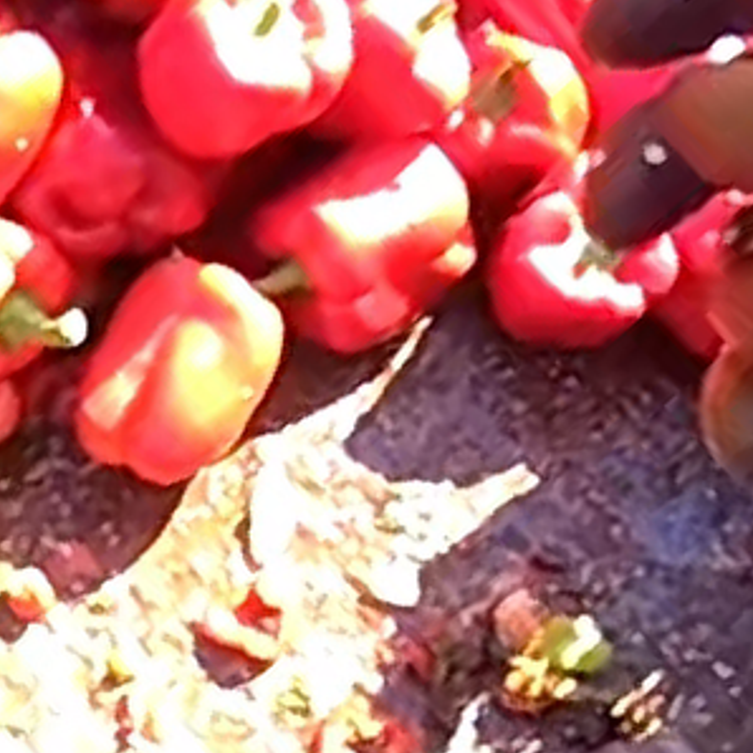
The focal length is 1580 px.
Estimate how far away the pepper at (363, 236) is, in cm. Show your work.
Opposite edges: (273, 300), (460, 174)
True size ≈ 11.7 cm
Apparent size = √((460 - 273)² + (300 - 174)²) = 225 px
Depth = focal length · true size / apparent size = 1580 · 11.7 / 225 = 82.2 cm
